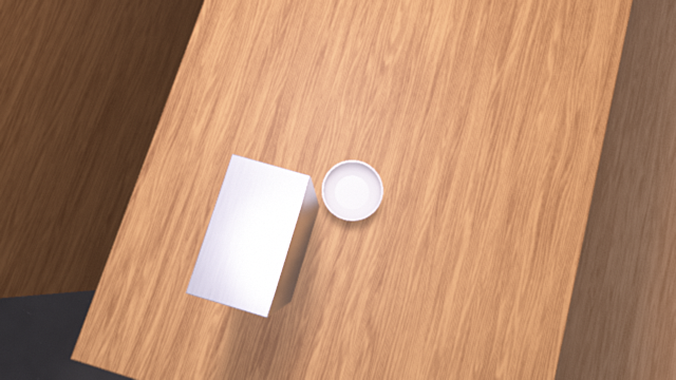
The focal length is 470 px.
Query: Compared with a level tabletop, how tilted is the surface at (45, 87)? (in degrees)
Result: Approx. 90 deg
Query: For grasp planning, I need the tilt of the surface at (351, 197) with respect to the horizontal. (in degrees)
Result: Approx. 0 deg
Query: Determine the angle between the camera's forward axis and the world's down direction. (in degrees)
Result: Approx. 10 deg
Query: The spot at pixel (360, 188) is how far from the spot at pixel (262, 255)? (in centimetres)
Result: Approx. 27 cm
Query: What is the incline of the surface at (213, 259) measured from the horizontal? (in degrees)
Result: Approx. 0 deg
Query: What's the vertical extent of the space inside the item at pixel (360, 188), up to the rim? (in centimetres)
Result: Approx. 2 cm
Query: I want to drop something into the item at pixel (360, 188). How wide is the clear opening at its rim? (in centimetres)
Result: Approx. 8 cm
